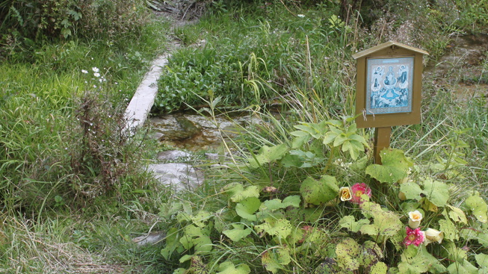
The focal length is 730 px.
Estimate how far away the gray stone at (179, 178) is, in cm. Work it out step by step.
Edge pixels: (154, 177), (203, 176)
True span: about 33.0 cm
Span in the image = sqrt((203 - 154)^2 + (177 - 176)^2) = 49 px
Depth = focal length * true span / span in the image = 730 * 33.0 / 49 = 491.6 cm
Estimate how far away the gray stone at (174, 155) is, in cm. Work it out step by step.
Edge pixels: (157, 156), (190, 155)
True span: about 24.5 cm
Span in the image = sqrt((190 - 157)^2 + (156 - 155)^2) = 33 px
Depth = focal length * true span / span in the image = 730 * 24.5 / 33 = 542.0 cm
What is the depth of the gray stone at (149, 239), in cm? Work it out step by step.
Edge pixels: (132, 242), (166, 233)
True span: about 19.5 cm
Span in the image = sqrt((166 - 132)^2 + (242 - 233)^2) = 35 px
Depth = focal length * true span / span in the image = 730 * 19.5 / 35 = 406.7 cm
